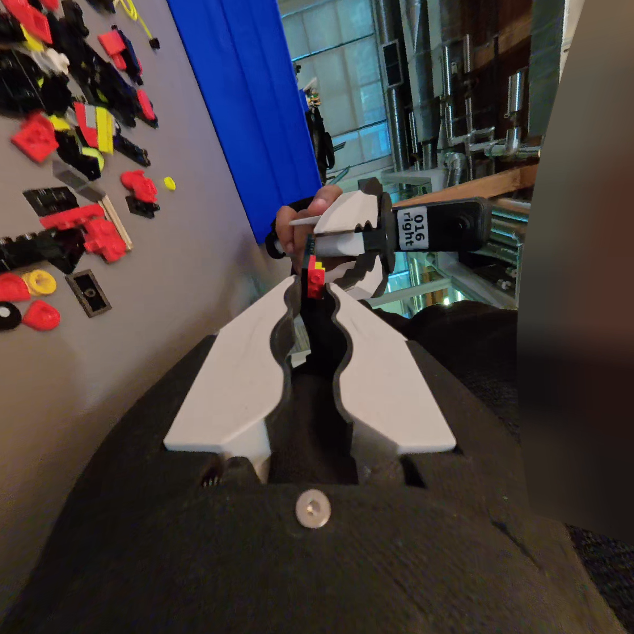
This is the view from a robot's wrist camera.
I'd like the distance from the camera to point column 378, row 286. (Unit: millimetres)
Maybe 244 millimetres.

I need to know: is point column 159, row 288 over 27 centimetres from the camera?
No

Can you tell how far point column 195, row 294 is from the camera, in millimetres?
It's about 188 millimetres away.

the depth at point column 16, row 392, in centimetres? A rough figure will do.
Depth: 8 centimetres.

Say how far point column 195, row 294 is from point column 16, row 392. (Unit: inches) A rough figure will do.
roughly 5 inches

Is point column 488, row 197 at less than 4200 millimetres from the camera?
Yes

